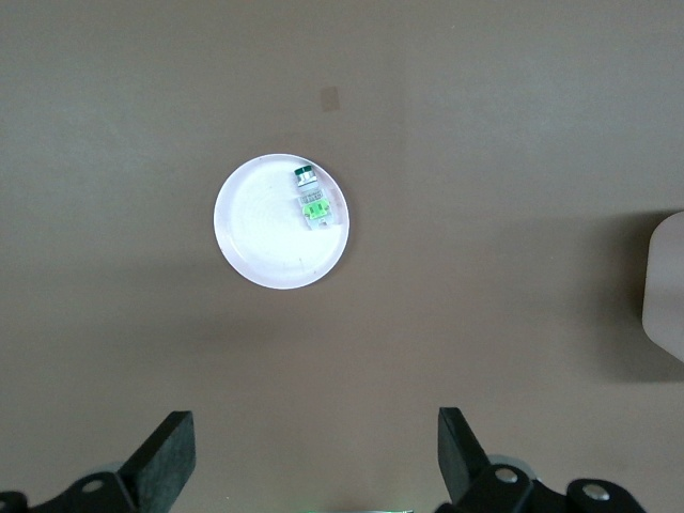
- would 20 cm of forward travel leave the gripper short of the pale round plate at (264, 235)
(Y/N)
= Y
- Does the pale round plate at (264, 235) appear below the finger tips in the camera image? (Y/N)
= N
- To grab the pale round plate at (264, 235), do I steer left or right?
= left
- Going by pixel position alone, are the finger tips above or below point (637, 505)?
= above
